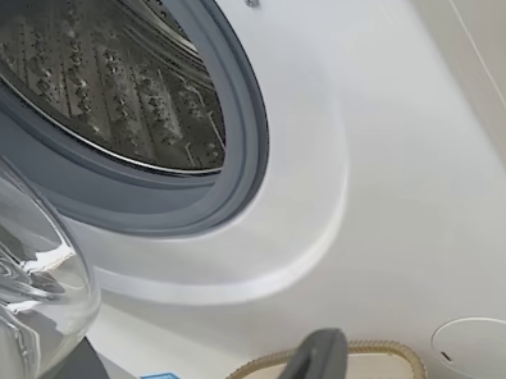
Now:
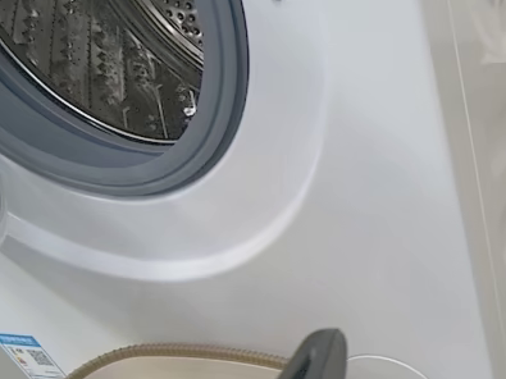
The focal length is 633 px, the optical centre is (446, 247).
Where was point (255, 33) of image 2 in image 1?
[249, 47]
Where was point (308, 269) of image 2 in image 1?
[378, 252]
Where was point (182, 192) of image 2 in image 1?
[243, 214]
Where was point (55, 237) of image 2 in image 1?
[158, 280]
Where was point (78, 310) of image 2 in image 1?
[196, 341]
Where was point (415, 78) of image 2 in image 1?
[408, 41]
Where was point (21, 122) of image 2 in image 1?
[93, 188]
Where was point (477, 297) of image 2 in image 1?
out of view
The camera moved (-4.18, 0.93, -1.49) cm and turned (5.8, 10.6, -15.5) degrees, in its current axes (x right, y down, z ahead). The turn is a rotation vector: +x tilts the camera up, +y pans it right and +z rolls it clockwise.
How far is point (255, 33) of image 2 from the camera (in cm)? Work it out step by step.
In image 1: (249, 47)
Lens distortion: small
Without the rotation = (249, 47) rotated by (-5.8, -10.6, 15.5) degrees = (178, 41)
Shift in x = 178 - 255 = -77 px
Pixels from centre = 178 - 446 = -268 px
Depth = (focal length * move right - pixels from centre * move ahead) / shift = (633 * (-4.18) - (-268) * (-1.49)) / (-77) = (-2645.94 - 399.32) / (-77) = -3045.26 / (-77) = 39.5 cm
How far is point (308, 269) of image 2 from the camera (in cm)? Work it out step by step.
In image 1: (378, 252)
Lens distortion: small
Without the rotation = (378, 252) rotated by (-5.8, -10.6, 15.5) degrees = (249, 282)
Shift in x = 249 - 308 = -59 px
Pixels from centre = 249 - 446 = -197 px
Depth = (focal length * move right - pixels from centre * move ahead) / shift = (633 * (-4.18) - (-197) * (-1.49)) / (-59) = (-2645.94 - 293.53) / (-59) = -2939.47 / (-59) = 49.8 cm
